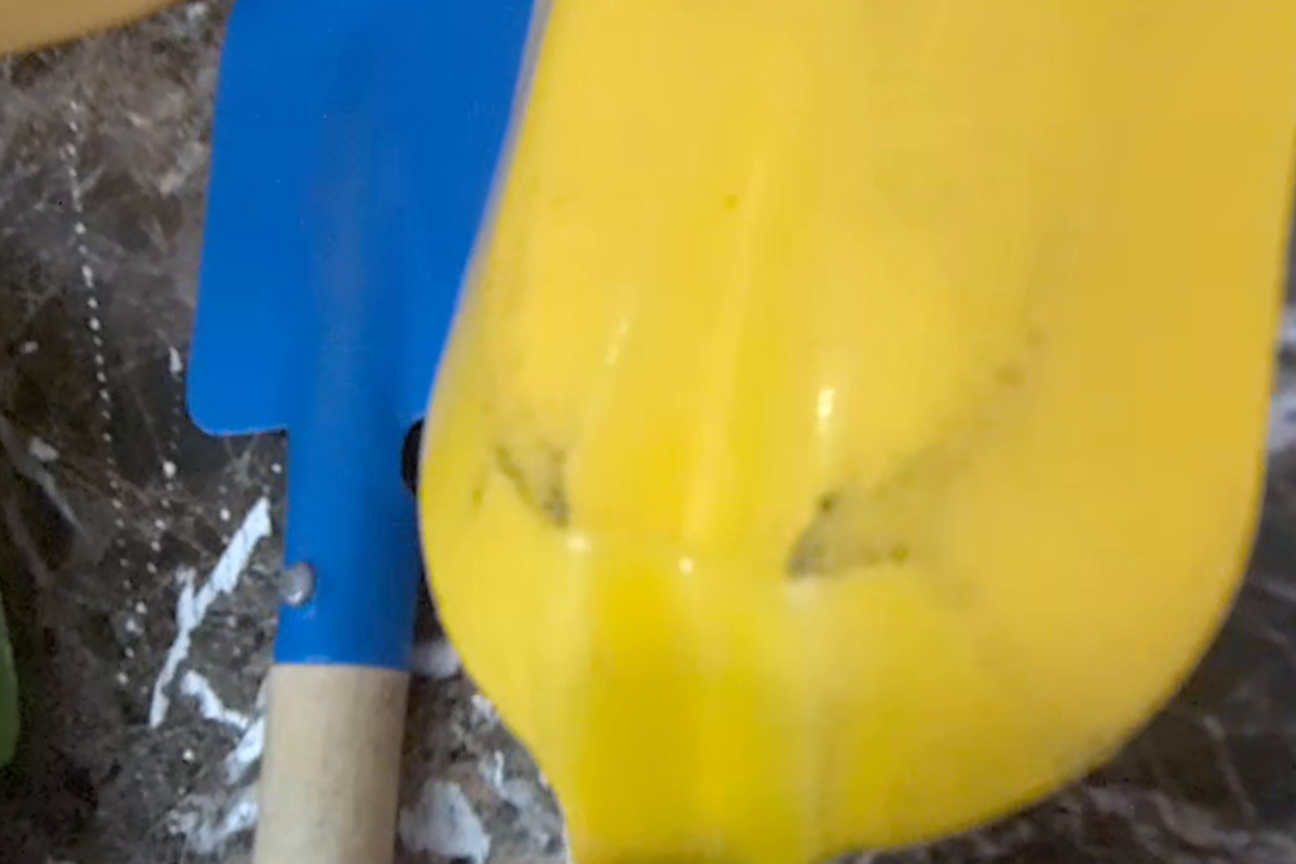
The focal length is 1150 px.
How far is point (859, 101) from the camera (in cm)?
8.1
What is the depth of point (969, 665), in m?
0.072
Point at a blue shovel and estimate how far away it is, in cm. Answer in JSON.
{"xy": [376, 35], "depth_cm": 17.0}
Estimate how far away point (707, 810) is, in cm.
7.7
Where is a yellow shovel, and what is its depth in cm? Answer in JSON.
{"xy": [854, 405], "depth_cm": 7.4}
